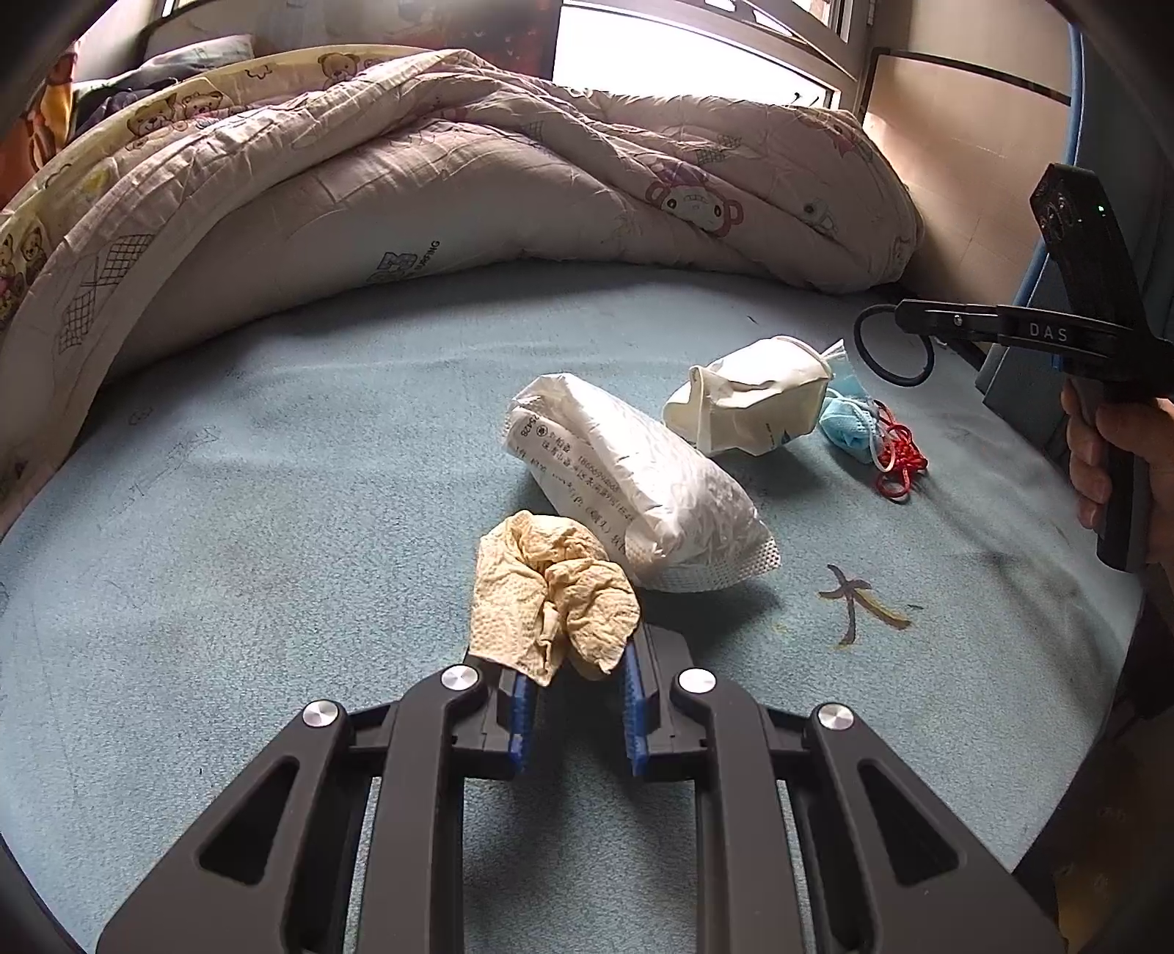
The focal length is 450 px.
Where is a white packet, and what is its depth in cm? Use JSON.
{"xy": [662, 508], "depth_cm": 11.6}
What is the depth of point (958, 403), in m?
0.337
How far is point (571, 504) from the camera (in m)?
0.137
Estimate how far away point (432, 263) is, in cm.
30.7
